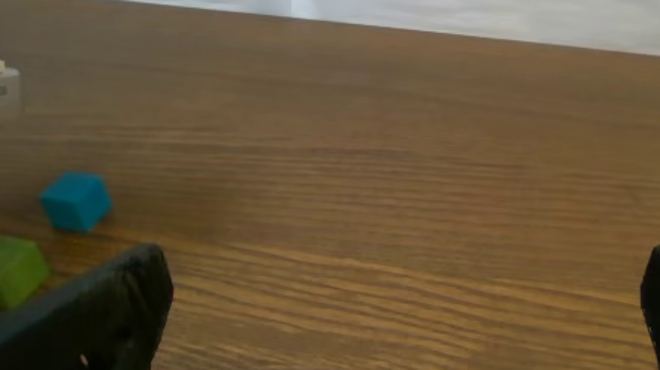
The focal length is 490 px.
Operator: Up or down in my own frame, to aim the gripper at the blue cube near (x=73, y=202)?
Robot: down
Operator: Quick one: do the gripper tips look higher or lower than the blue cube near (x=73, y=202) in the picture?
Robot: lower
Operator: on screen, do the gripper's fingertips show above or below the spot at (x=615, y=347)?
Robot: above
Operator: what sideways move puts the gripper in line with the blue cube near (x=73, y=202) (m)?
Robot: 0.217 m left
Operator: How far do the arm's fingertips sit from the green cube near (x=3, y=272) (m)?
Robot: 0.272 m
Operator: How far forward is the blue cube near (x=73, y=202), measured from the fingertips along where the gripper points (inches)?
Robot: 6.8 in
